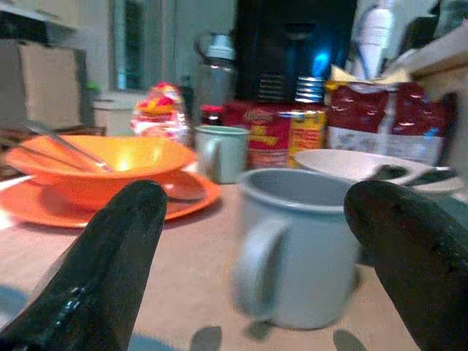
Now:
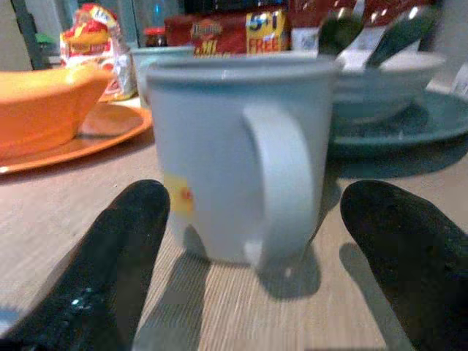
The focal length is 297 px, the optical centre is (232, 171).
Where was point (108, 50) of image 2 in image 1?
[171, 119]
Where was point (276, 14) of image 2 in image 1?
[317, 113]
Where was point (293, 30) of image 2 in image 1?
[331, 127]
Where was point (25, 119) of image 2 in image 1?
hidden
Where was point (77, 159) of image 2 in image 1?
hidden
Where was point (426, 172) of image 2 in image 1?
hidden
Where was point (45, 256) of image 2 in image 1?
[166, 304]
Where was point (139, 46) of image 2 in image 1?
[194, 117]
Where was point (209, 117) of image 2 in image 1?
[313, 232]
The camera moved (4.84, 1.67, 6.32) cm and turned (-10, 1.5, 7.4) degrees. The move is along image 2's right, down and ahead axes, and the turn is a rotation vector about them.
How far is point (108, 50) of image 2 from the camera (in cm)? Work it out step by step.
Match in image 1: (171, 119)
Lens distortion: small
Without the rotation = (171, 119) rotated by (10, -1.5, -7.4) degrees = (150, 72)
Disparity in x = 150 - 108 = 42 px
Pixels from centre = 150 - 232 = -82 px
Depth = (focal length * move right - pixels from centre * move ahead) / disparity = (297 * 4.84 - (-82) * 6.32) / 42 = (1437.48 - (-518.24)) / 42 = 1955.72 / 42 = 46.6 cm
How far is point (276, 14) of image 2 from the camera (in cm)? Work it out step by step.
Match in image 1: (317, 113)
Lens distortion: small
Without the rotation = (317, 113) rotated by (10, -1.5, -7.4) degrees = (301, 47)
Disparity in y = 47 - 14 = 33 px
Pixels from centre = 47 - 171 = -124 px
Depth = (focal length * move down - pixels from centre * move ahead) / disparity = (297 * 1.67 - (-124) * 6.32) / 33 = (495.99 - (-783.68)) / 33 = 1279.67 / 33 = 38.8 cm
